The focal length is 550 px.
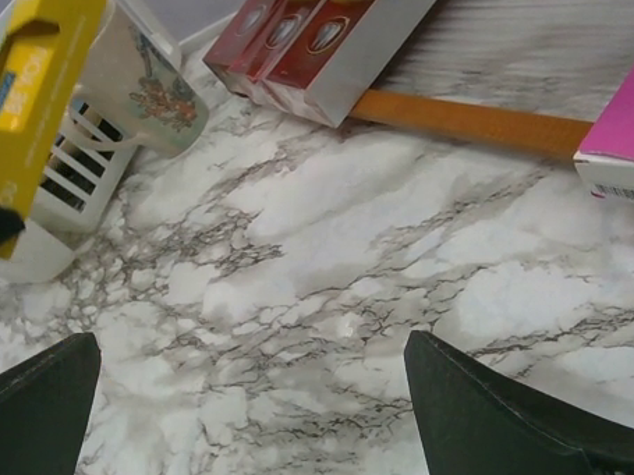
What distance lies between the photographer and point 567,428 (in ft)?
0.27

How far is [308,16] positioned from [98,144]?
0.766ft

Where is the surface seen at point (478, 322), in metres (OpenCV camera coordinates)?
(0.084, 0.045, 0.291)

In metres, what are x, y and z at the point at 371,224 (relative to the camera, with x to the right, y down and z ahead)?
(0.035, -0.008, 0.369)

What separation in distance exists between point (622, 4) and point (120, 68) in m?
0.39

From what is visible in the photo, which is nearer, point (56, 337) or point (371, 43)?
point (371, 43)

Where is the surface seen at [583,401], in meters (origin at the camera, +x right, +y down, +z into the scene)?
(0.116, 0.072, 0.243)

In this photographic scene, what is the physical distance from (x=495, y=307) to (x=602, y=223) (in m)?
0.07

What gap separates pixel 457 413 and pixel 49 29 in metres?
0.29

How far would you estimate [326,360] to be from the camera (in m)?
0.33

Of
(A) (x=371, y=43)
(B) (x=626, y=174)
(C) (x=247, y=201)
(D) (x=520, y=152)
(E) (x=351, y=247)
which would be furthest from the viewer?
(C) (x=247, y=201)

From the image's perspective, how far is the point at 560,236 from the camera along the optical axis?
29.1 cm

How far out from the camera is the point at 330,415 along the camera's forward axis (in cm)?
30.9

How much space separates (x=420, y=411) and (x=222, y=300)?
29.5 cm

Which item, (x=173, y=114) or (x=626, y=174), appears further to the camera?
(x=173, y=114)

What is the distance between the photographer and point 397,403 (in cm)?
29.1

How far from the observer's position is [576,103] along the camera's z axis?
0.33 meters

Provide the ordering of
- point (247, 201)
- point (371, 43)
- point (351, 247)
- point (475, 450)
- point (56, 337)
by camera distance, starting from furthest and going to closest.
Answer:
1. point (56, 337)
2. point (247, 201)
3. point (371, 43)
4. point (351, 247)
5. point (475, 450)

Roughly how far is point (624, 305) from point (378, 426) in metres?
0.13

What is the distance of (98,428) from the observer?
16.53 inches

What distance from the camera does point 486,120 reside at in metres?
0.33

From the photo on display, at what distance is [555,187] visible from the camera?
0.31m

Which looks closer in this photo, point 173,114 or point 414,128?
point 414,128
